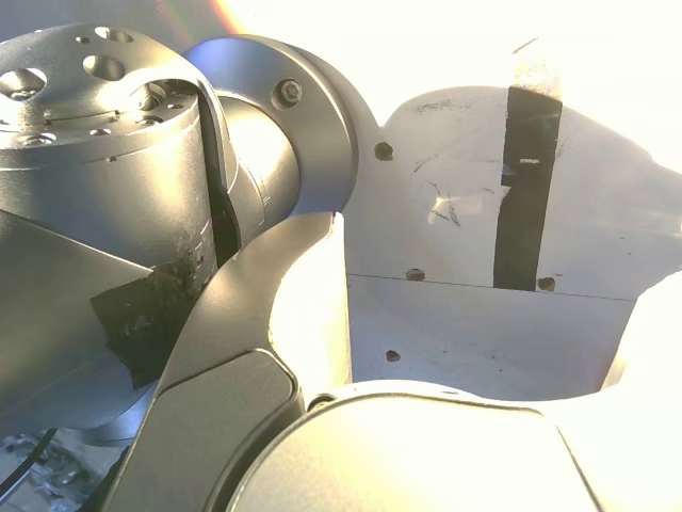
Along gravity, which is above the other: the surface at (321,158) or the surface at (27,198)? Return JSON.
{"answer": "surface at (27,198)"}

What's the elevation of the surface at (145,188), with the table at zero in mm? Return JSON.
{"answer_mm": 117}

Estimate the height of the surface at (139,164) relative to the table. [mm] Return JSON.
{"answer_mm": 117}

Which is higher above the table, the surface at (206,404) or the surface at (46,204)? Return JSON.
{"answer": "surface at (206,404)"}

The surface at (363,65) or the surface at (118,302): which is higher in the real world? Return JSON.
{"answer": "surface at (118,302)"}

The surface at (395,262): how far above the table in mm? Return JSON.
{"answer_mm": 0}

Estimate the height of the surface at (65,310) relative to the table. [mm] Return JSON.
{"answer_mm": 139}

